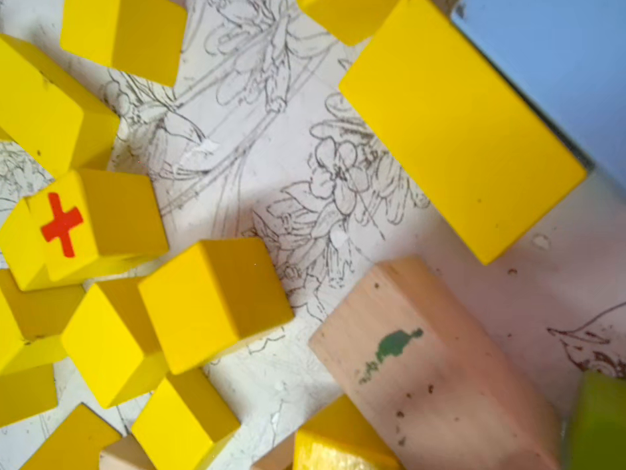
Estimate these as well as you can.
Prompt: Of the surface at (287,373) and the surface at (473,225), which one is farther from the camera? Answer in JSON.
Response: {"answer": "surface at (287,373)"}

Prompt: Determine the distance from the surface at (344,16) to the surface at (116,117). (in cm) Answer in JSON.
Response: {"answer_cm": 10.7}

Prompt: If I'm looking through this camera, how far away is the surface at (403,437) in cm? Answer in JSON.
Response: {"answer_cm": 10.2}

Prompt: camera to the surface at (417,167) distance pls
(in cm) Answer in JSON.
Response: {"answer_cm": 11.5}

